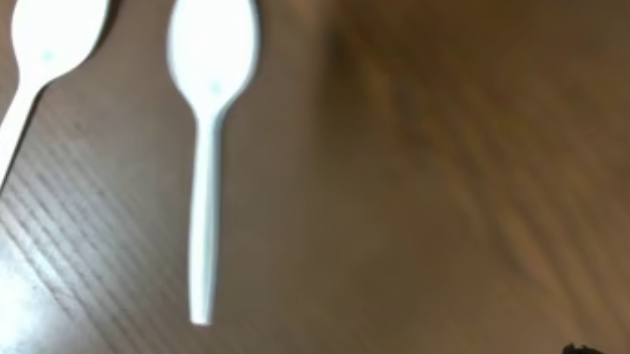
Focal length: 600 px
> Quick one: point (84,81) or point (614,201), which is farther out from the camera?
point (614,201)
> Estimate how far from the lens point (17,52) is. Report lengths in cm.
25.9 cm
> distance camera point (278,39)
Report lengths in cm.
27.9 cm
> At what distance from the camera does point (441,68) appear? Report lengths in cm.
29.2 cm
> How far back from the lens is point (336,148)? Report lengths in cm.
28.9 cm
> How far is point (627,55) from where the picture was taken? Report lengths in cm.
30.4 cm
> Give the 3D distance separating point (278,39) and point (84,81). Report lengths in cm.
9.3 cm
